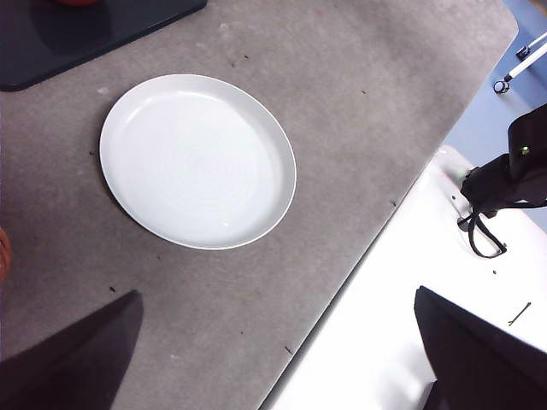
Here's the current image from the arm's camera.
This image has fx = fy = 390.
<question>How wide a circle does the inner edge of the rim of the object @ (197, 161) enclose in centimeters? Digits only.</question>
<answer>18</answer>
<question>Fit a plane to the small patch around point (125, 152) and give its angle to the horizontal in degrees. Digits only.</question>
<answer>17</answer>
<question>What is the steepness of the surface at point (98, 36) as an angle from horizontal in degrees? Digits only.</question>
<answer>0</answer>
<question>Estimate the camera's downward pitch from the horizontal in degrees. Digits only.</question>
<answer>58</answer>
